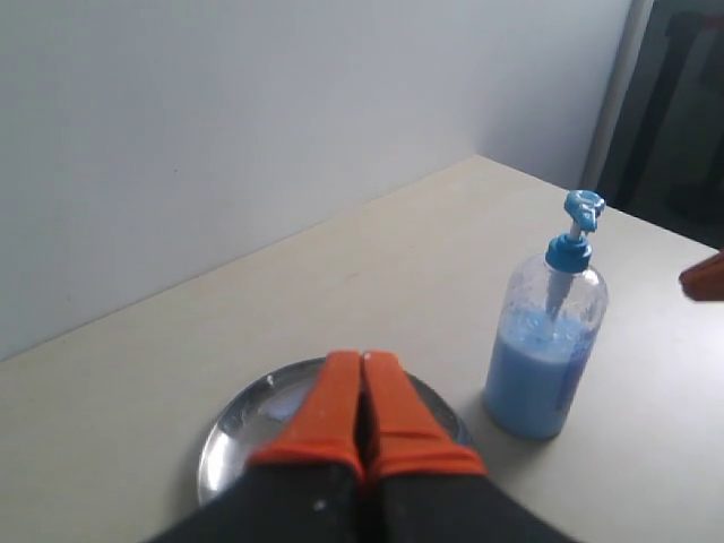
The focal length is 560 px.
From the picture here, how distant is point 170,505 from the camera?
49.9 centimetres

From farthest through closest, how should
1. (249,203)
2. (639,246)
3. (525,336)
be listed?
1. (639,246)
2. (249,203)
3. (525,336)

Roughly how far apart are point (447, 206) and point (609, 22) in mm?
666

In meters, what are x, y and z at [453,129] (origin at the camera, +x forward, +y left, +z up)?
(1.033, -0.172, 0.216)

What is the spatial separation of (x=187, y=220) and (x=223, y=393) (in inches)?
9.35

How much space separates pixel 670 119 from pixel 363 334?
2.019 meters

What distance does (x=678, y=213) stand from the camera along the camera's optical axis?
234.5cm

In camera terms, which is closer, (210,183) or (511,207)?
(210,183)

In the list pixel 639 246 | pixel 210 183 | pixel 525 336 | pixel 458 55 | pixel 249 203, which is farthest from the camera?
pixel 458 55

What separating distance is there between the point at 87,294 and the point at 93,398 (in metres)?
0.136

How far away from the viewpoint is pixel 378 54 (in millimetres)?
817

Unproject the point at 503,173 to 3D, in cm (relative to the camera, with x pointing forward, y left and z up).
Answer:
(105.8, -27.3, 13.7)

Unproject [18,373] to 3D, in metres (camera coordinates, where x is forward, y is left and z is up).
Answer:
(0.622, 0.377, -0.141)

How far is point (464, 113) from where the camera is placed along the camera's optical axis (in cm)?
103.3

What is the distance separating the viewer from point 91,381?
0.614 meters

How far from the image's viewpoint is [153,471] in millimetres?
526

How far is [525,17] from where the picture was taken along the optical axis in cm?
102.1

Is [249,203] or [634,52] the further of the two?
[634,52]

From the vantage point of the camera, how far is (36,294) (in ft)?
2.062

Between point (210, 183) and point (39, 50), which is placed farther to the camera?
point (210, 183)

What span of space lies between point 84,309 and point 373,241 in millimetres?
404

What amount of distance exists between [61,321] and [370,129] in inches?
19.99

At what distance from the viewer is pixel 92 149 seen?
1.960 ft
